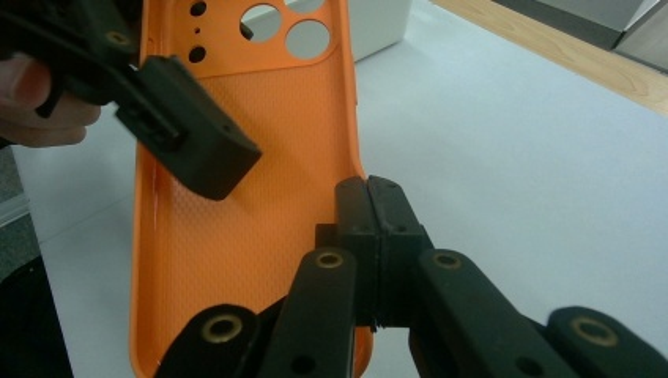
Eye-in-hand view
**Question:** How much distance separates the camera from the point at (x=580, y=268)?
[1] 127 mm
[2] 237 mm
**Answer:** [2] 237 mm

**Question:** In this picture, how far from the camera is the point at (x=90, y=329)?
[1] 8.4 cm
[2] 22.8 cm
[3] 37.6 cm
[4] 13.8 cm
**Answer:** [2] 22.8 cm

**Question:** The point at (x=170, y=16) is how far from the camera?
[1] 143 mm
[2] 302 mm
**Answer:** [1] 143 mm

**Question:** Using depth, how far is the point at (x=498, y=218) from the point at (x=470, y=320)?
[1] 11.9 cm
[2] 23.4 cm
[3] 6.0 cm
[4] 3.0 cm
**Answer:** [2] 23.4 cm

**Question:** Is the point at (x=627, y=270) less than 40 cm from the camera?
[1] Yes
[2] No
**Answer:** [1] Yes

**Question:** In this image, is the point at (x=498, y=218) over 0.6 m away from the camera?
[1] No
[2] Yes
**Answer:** [1] No

